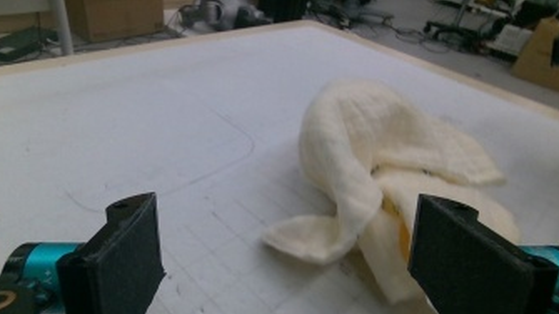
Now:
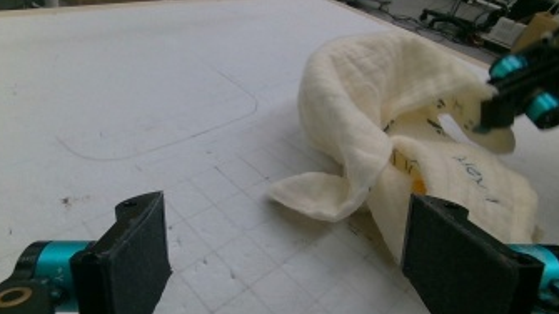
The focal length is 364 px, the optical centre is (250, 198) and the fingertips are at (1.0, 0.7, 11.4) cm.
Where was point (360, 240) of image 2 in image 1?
[352, 281]
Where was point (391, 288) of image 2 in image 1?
out of view
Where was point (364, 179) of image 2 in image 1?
[354, 227]
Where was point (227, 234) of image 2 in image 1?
[224, 281]
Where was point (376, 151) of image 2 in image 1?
[367, 201]
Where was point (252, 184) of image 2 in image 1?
[248, 228]
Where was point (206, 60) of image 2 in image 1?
[206, 103]
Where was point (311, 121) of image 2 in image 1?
[310, 159]
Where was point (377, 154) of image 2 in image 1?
[368, 204]
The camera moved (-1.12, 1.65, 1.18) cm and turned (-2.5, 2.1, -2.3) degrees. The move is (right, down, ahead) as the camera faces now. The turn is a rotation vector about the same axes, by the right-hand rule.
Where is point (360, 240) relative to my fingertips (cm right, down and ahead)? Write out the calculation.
In image 1: (352, 281)
Lens distortion: small
Corrected for the turn = (352, 281) rotated by (2.5, -2.1, 2.3) degrees = (334, 267)
Disparity in y = 267 - 240 = 27 px
Pixels from centre = 267 - 198 = 69 px
Depth = (focal length * move down - pixels from centre * move ahead) / disparity = (364 * 1.65 - 69 * 1.18) / 27 = (600.6 - 81.42) / 27 = 519.18 / 27 = 19.2 cm
Right of the camera = (x - centre x) * depth / focal length = (360 - 250) * 19.2 / 364 = 5.8 cm
Down from the camera = (y - centre y) * depth / focal length = (240 - 198) * 19.2 / 364 = 2.2 cm
From the fingertips = (right, down, depth) - fingertips = (5.8, 2.2, 19.2) - (1.0, 0.7, 11.4) = (4.8, 1.5, 7.8) cm
Between the fingers? no
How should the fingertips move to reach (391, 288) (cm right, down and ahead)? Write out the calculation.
In image 1: out of view, so can't triangulate
Estimated depth: about 17.3 cm
Right of the camera = (x - centre x) * depth / focal length = (391 - 250) * 17.3 / 364 = 6.7 cm
Down from the camera = (y - centre y) * depth / focal length = (288 - 198) * 17.3 / 364 = 4.3 cm
From the fingertips = (right, down, depth) - fingertips = (6.7, 4.3, 17.3) - (1.0, 0.7, 11.4) = (5.7, 3.6, 5.9) cm
Between the fingers? no
